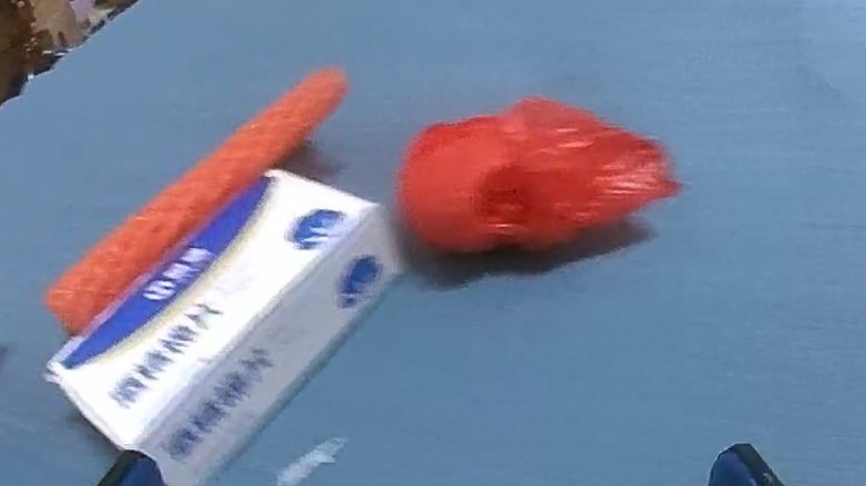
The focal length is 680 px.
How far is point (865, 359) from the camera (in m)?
0.167
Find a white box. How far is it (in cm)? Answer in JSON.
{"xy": [186, 365], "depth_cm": 17.2}
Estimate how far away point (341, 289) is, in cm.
20.4
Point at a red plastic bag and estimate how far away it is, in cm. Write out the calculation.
Position in the image: (531, 176)
Endpoints: (401, 211), (652, 141)
Span in the image = √((652 − 401)² + (211 − 141)²) = 261 px
True span ≈ 8.0 cm
Depth = focal length × true span ÷ span in the image = 680 × 8.0 ÷ 261 = 20.8 cm
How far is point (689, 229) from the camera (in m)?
0.216
